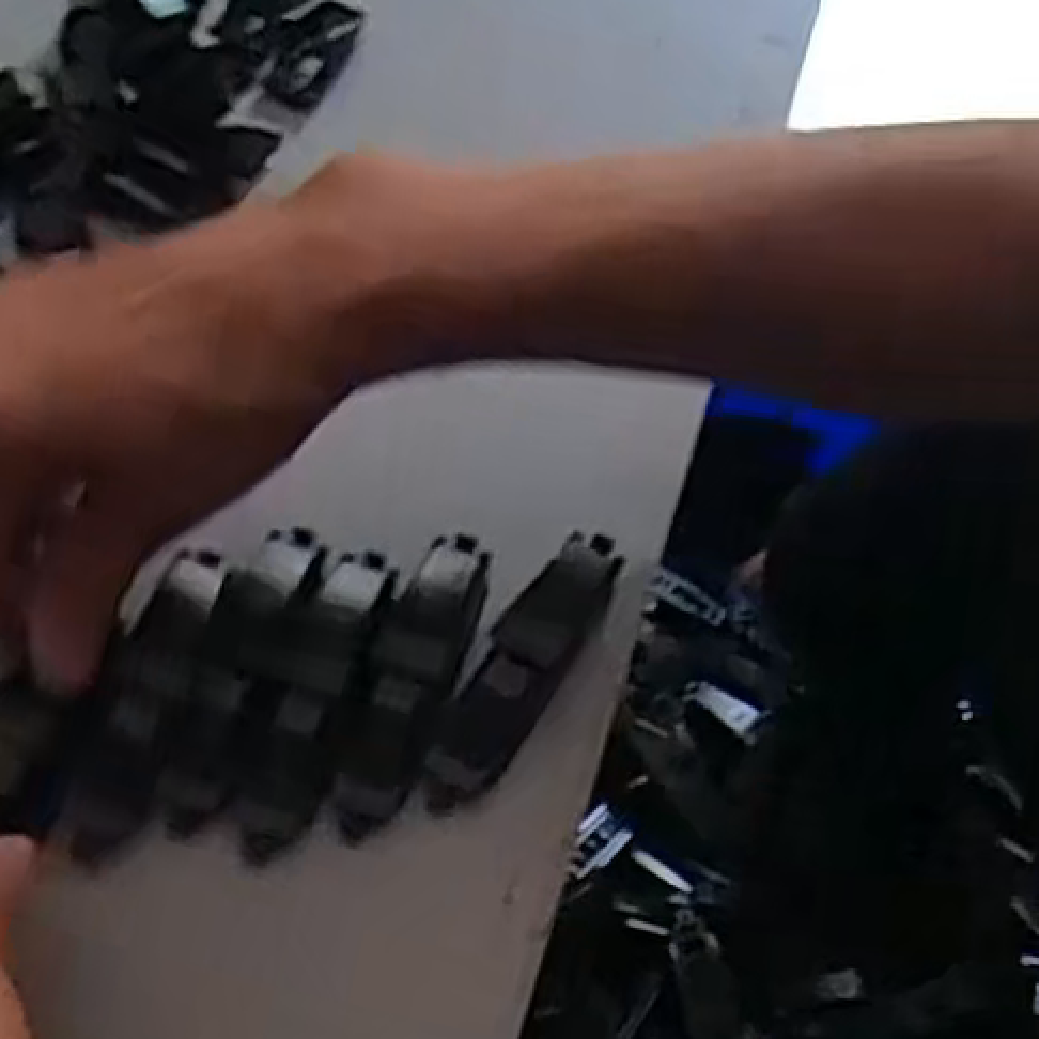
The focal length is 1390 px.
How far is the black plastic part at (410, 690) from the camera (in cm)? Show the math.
Edge pixels: (463, 538), (342, 841)
True size ≈ 8.1 cm
Size in pixels = sqrt((463 - 342)^2 + (841 - 538)^2) = 326 px
Distance = focal length * true size / size in pixels = 1390 * 8.1 / 326 = 34.5 cm
